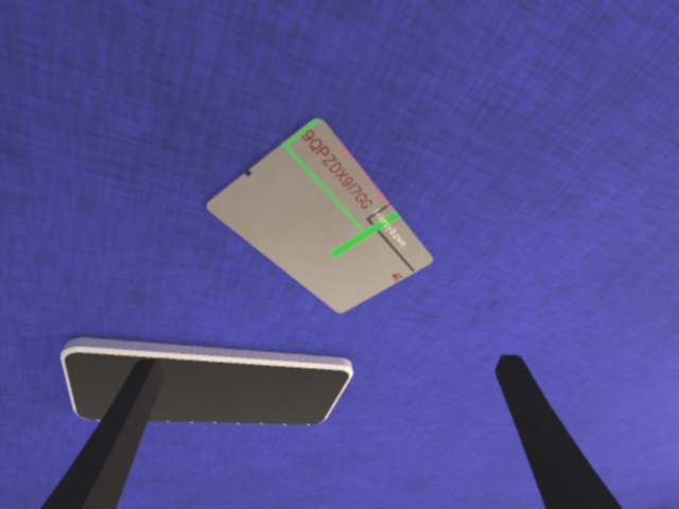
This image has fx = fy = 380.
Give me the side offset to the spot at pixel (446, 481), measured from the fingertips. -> Right: 11.6cm
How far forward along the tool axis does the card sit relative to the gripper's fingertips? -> 5.3cm
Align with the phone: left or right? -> Left
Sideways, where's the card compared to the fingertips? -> Left: 0.3cm
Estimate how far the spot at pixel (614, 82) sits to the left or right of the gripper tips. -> Right: 9.6cm
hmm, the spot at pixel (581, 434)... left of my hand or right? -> Right
